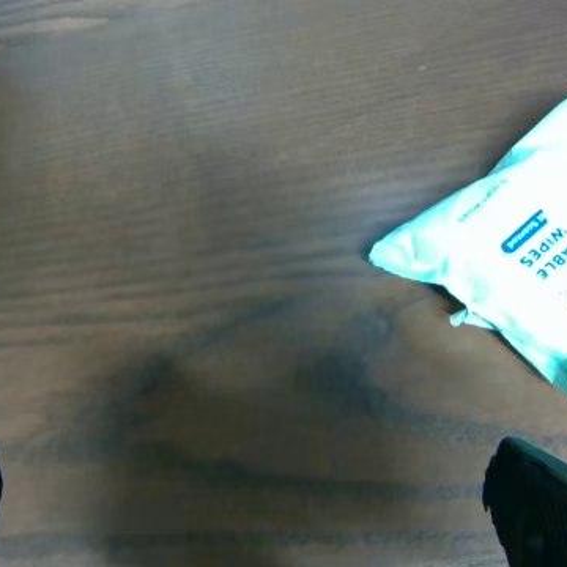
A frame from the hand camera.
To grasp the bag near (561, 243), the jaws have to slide right.
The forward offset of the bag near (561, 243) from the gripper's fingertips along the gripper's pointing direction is 7.7 centimeters.
